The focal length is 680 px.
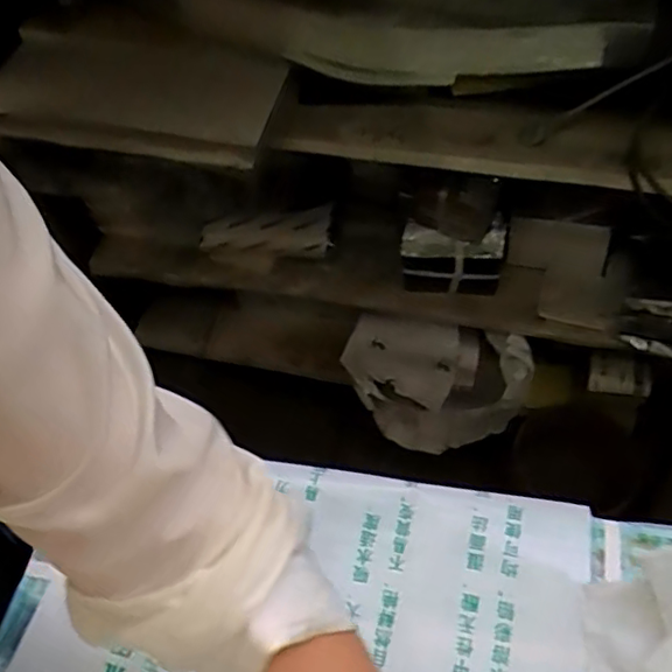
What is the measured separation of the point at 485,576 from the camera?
1.639 feet

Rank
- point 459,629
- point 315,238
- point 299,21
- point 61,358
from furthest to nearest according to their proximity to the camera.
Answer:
point 315,238, point 299,21, point 459,629, point 61,358

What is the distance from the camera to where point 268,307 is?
1.30 m

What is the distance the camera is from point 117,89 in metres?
0.95

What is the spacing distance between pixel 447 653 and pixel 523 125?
23.02 inches

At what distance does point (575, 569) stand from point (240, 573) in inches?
11.54

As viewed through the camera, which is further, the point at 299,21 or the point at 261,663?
the point at 299,21

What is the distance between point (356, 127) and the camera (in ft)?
2.74

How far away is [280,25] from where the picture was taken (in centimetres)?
84.0

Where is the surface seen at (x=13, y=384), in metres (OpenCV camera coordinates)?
(-0.122, 0.018, 0.258)

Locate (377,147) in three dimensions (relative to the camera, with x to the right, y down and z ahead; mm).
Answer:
(50, -224, 811)

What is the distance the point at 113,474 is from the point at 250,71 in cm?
68.3

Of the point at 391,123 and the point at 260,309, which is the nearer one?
the point at 391,123

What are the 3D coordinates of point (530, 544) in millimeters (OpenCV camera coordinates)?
(149, 160, 511)

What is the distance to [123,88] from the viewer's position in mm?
950

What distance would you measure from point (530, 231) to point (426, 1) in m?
0.38

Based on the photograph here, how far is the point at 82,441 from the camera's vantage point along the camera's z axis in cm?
27.7

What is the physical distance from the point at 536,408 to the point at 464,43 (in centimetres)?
65.9

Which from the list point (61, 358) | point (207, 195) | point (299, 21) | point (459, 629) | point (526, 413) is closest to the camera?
point (61, 358)

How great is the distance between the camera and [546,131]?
78.9cm

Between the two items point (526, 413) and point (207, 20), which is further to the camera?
point (526, 413)

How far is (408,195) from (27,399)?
30.88 inches

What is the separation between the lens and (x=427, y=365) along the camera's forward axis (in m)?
1.10
